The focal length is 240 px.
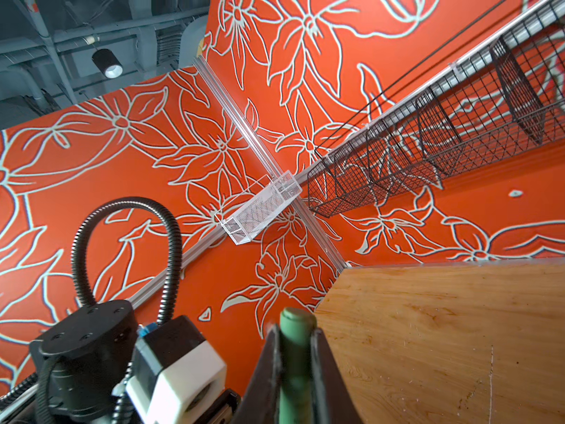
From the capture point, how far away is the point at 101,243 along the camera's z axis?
67.1 cm

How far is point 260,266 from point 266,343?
2.582 feet

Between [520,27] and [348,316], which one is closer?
[520,27]

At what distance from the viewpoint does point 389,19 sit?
0.424 metres

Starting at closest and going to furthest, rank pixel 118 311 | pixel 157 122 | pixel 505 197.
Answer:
pixel 118 311 → pixel 505 197 → pixel 157 122

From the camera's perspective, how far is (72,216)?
655 millimetres

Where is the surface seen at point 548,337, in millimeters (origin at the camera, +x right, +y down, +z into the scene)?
(412, 181, 347)

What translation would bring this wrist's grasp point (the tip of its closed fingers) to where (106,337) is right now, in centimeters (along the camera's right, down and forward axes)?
(-13.6, 4.0, 9.3)

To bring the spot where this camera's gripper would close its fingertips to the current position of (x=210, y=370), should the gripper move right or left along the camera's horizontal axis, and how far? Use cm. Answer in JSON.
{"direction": "left", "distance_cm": 4.5}

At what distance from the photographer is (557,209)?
40.6 centimetres

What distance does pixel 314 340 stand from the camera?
0.084 meters

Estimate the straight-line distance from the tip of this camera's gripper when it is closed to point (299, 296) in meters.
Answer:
0.846

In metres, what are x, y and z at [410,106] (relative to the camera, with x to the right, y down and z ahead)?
(0.257, -0.197, 0.454)

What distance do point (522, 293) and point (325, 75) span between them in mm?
595

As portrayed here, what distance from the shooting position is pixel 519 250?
1.595ft

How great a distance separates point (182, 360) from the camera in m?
0.138

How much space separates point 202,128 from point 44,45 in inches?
82.16

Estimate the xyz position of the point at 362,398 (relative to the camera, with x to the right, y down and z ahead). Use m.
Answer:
(0.164, 0.352, 0.480)

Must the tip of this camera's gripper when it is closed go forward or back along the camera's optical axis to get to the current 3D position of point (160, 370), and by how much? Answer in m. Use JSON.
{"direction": "forward", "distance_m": 0.037}

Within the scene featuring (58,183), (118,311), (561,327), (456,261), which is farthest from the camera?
(58,183)

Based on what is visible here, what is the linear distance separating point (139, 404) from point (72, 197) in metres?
0.716

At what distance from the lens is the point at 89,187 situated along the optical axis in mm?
683

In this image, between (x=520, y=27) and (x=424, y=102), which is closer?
(x=520, y=27)

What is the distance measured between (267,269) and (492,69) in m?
0.758

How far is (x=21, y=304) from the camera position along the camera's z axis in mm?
584

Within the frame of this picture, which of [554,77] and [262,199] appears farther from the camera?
[262,199]

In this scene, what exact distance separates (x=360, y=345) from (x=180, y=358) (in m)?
0.569
